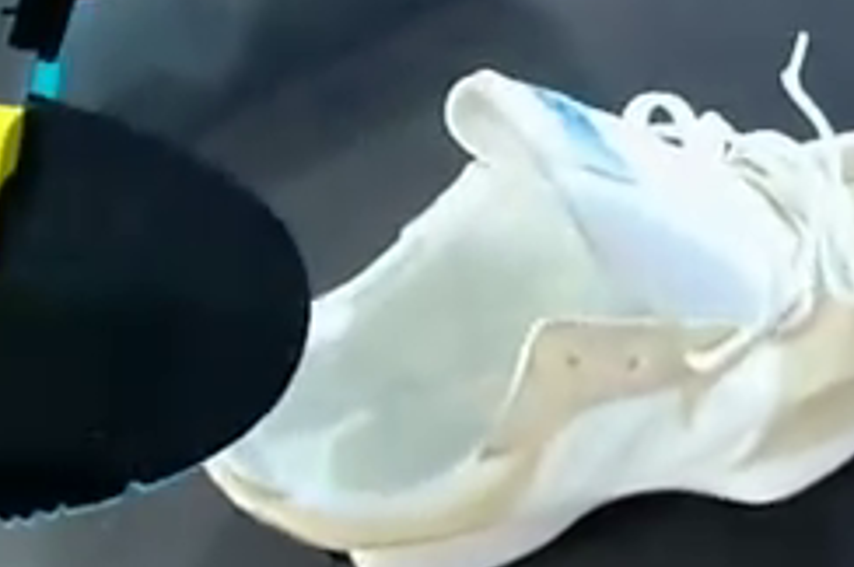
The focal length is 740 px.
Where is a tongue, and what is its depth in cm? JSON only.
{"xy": [684, 236], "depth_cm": 15.6}
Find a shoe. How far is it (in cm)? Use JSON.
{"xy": [551, 383], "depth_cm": 19.0}
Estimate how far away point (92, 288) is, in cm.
11.8
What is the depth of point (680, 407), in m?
0.21
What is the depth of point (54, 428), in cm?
10.9
